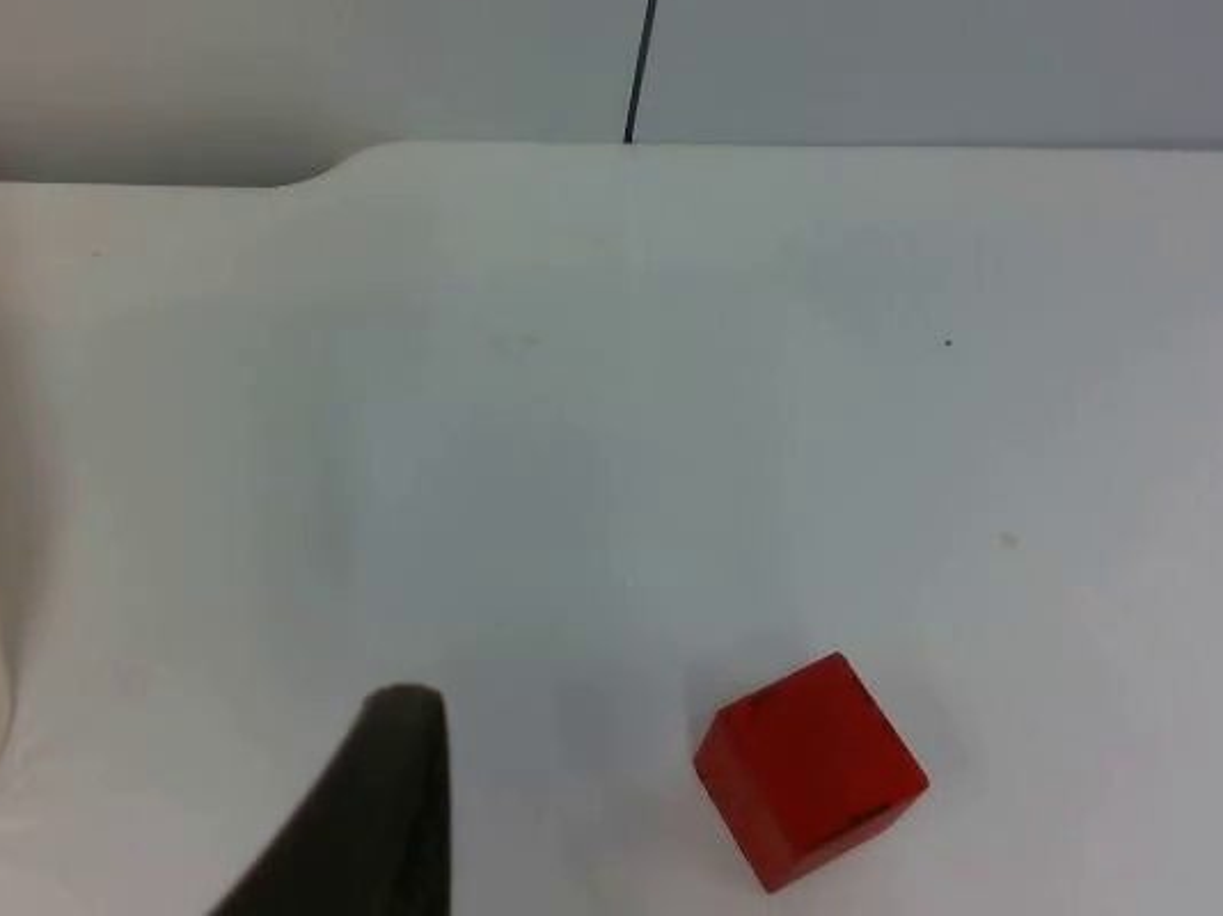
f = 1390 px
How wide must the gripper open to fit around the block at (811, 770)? 0.066 m
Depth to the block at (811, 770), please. 0.441 m
